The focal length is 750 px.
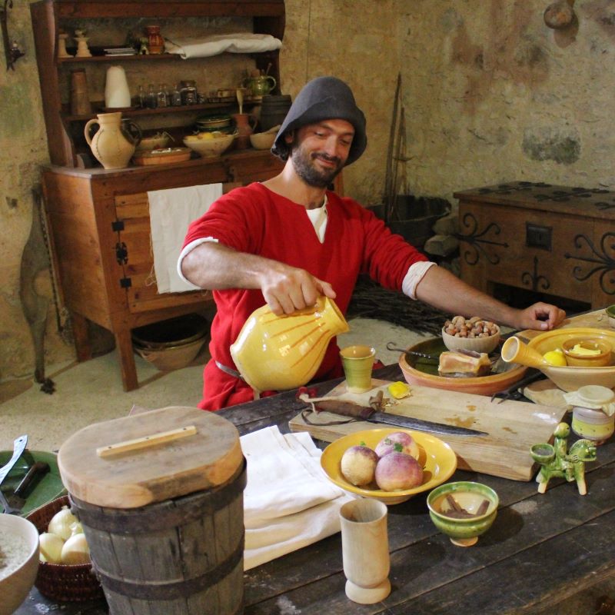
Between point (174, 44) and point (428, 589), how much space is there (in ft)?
11.9

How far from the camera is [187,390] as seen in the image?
3914 millimetres

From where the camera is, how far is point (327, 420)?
1627 mm

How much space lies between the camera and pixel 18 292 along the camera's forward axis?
406 cm

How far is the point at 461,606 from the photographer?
3.59 ft

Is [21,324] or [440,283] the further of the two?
[21,324]

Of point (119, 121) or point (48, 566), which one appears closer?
point (48, 566)

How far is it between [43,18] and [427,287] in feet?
8.46

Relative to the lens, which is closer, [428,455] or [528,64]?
[428,455]

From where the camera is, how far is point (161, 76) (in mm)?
4320

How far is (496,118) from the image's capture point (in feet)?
15.3

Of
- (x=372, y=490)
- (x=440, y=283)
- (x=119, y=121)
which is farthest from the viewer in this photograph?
(x=119, y=121)

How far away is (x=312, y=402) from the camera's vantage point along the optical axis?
1691 millimetres

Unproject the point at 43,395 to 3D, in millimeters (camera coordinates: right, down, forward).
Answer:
(-1378, 459, 3920)

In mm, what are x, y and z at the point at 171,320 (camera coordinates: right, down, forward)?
(-826, 81, 4547)

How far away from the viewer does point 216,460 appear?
960 mm

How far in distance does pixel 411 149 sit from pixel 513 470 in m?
4.18

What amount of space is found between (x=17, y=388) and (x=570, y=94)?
344 cm

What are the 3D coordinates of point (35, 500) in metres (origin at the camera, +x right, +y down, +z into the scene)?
(-0.68, 0.49, 1.89)

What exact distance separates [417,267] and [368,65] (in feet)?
10.6

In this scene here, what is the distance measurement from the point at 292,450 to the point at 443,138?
12.8 ft

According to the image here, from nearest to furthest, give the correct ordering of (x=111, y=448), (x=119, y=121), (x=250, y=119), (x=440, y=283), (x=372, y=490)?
(x=111, y=448), (x=372, y=490), (x=440, y=283), (x=119, y=121), (x=250, y=119)

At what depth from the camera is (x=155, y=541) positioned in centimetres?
93
